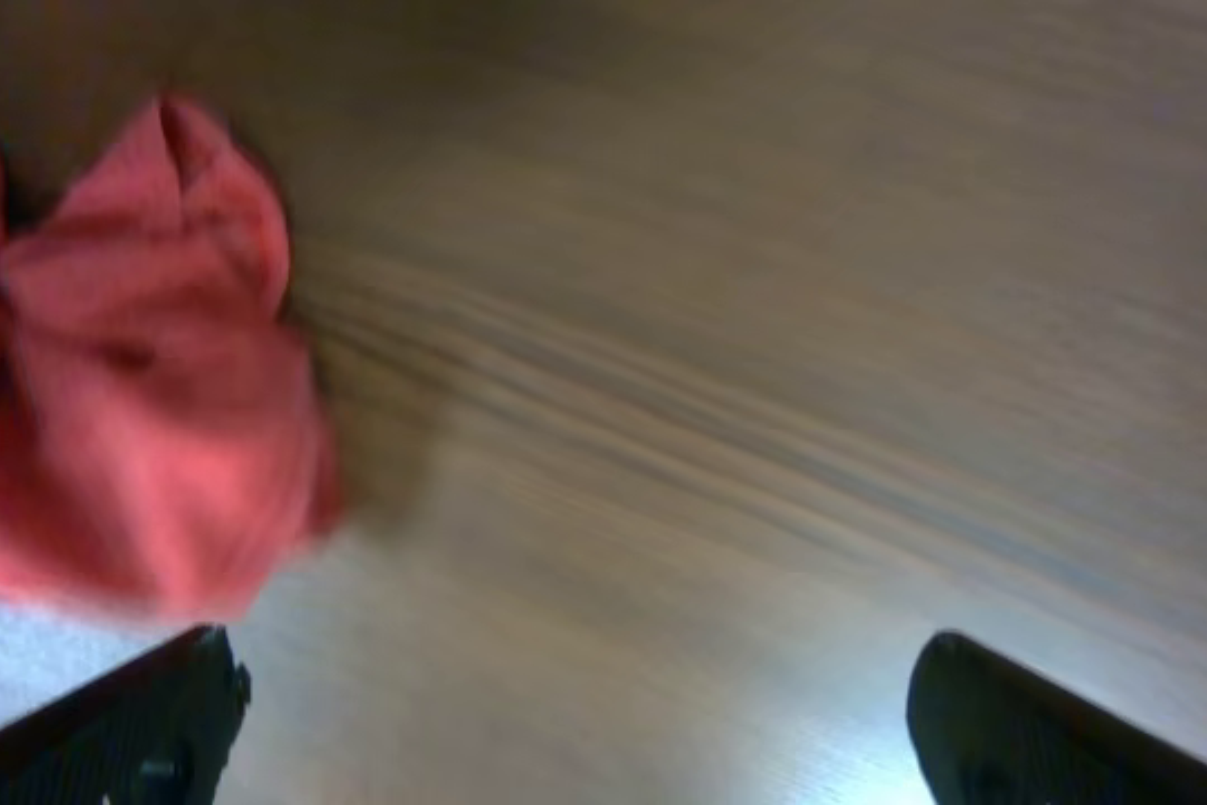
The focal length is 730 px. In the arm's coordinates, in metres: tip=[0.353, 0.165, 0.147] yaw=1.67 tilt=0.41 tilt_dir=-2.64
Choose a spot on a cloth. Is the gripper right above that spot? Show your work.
Cloth: pixel (101, 446)
Where the gripper would land: (654, 480)
Offset right in the image ≈ -0.171 m
Offset up in the image ≈ 0.013 m
Image right, in the arm's axes = (cos(yaw), sin(yaw)) = (cos(1.67), sin(1.67)) = (-0.099, 0.995)
Image up, in the arm's axes = (-sin(yaw), cos(yaw)) = (-0.995, -0.099)
Move = offset right * image right + offset up * image up = -0.171 * (-0.099, 0.995) + 0.013 * (-0.995, -0.099) = (0.004, -0.171) m
New position = tip + move = (0.353, 0.165) + (0.004, -0.171) = (0.357, -0.006) m
Length of the move = sqrt(0.004^2 + (-0.171)^2) = 0.171 m
Lined up (within 0.02 m)? 0.171 >= 0.02, so no
